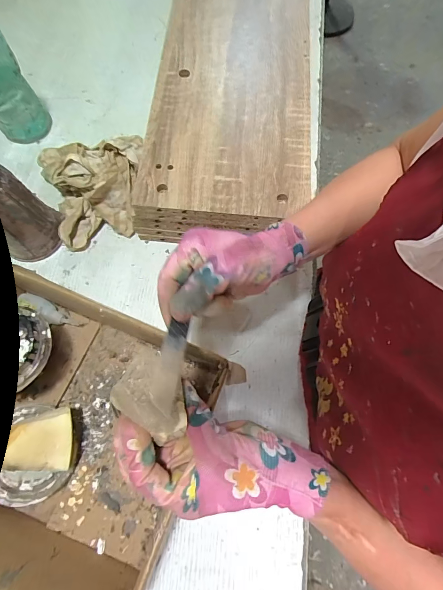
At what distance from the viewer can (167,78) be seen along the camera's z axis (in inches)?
19.39

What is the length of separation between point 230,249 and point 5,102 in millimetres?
471

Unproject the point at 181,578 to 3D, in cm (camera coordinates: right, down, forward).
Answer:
(-4.6, 32.6, 37.2)

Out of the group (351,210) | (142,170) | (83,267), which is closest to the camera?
(351,210)

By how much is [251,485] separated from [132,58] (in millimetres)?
769

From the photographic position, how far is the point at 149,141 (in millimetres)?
455

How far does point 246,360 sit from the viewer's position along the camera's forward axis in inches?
17.79

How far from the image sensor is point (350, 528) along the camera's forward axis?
0.827 feet

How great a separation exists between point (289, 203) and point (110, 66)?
1.580ft

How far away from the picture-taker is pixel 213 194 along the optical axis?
0.430 metres

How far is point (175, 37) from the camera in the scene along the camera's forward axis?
1.722 feet

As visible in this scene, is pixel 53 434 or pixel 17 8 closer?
pixel 53 434

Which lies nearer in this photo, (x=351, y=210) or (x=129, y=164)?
(x=351, y=210)

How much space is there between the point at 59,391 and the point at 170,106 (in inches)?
16.89

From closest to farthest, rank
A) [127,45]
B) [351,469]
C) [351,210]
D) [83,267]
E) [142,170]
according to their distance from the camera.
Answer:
[351,469] < [351,210] < [142,170] < [83,267] < [127,45]

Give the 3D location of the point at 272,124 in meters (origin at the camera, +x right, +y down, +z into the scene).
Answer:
(0.073, -0.248, 0.471)

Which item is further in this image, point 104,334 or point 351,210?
point 104,334

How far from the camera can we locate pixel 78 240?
49.4 cm

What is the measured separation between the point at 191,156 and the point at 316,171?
0.786 ft

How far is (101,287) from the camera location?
480 mm

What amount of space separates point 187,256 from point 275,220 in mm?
207

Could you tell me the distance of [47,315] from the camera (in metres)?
0.434

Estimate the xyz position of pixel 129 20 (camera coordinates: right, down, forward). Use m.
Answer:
(-0.183, -0.543, 0.641)
